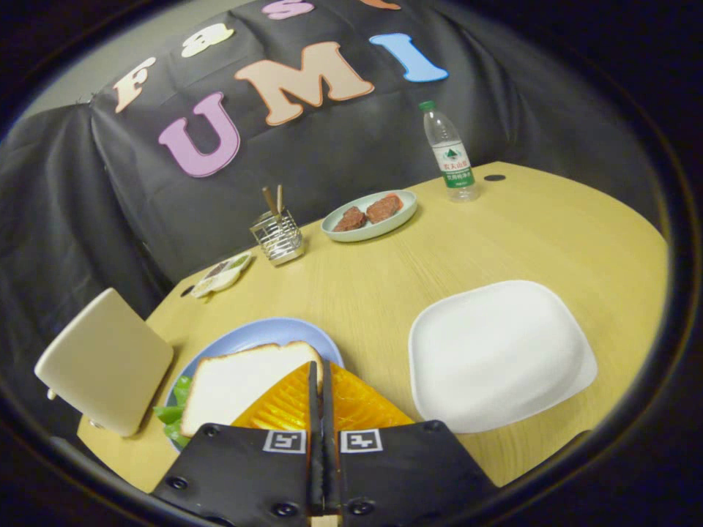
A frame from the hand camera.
> How far does the spot at <436, 285> sit from the spot at <168, 257> in cm?
103.0
> Checking: how far is the spot at <429, 135> from my camera right now in cm?
39.5
> Checking: how far is the spot at <294, 160> from my camera right now in cm?
72.4
> How far is the spot at <177, 402> to the spot at <429, 135> in cm?
63.0
> Which is at a greater distance from the camera, the spot at <177, 402> or the spot at <190, 211>?
spot at <190, 211>
> Is it more than 40 cm from the camera to the spot at <168, 257>?
Yes.
